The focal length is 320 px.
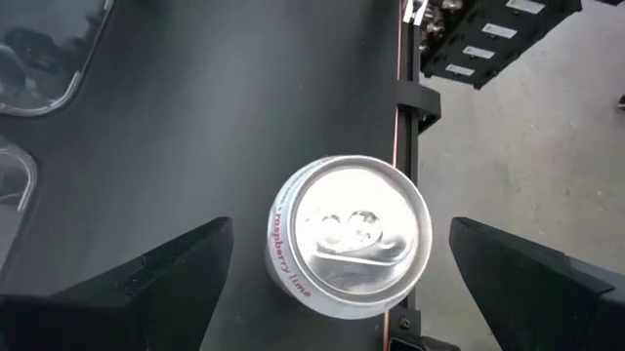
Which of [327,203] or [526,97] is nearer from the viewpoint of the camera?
[327,203]

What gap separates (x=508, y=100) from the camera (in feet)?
4.887

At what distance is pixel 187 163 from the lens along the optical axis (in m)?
0.237

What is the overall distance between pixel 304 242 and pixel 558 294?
0.236 ft

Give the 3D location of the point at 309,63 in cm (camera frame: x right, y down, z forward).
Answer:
(-0.6, -10.4, 28.6)

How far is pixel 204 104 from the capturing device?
25.5cm

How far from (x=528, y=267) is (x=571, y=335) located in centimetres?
1.5

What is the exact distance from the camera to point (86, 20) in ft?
0.839

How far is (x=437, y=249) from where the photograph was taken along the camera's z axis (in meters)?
1.182

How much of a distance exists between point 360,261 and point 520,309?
0.049 meters

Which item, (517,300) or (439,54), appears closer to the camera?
(517,300)

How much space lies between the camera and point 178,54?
264 millimetres

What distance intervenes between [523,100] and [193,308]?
71.25 inches

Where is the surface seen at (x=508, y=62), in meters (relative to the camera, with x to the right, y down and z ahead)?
(0.308, -0.186, 0.500)

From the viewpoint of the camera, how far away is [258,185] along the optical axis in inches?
9.54

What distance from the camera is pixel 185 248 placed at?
0.258 ft

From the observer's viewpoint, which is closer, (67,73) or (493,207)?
(67,73)

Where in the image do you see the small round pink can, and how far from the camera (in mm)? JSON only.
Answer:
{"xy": [351, 237], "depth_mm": 114}
